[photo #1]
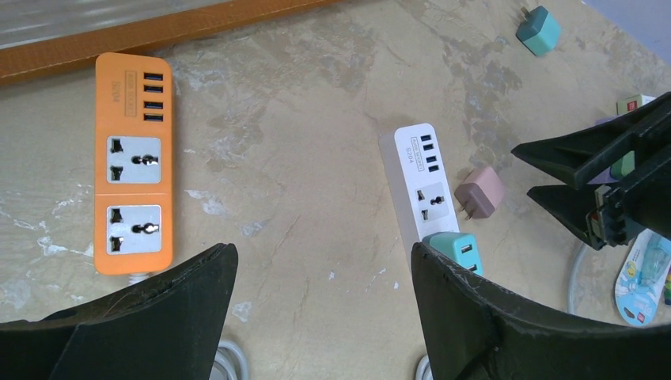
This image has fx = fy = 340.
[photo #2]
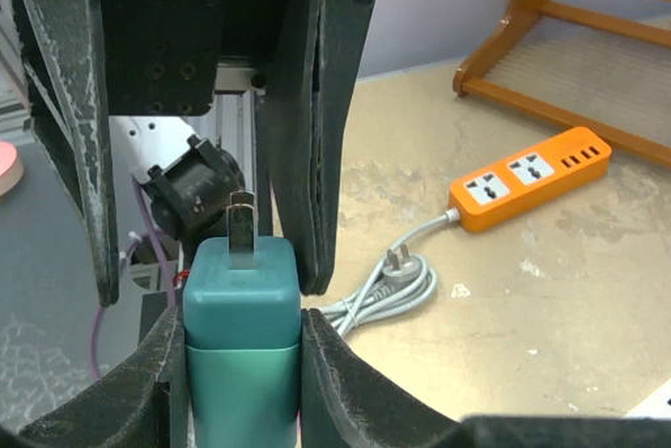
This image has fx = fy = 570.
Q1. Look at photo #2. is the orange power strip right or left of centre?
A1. right

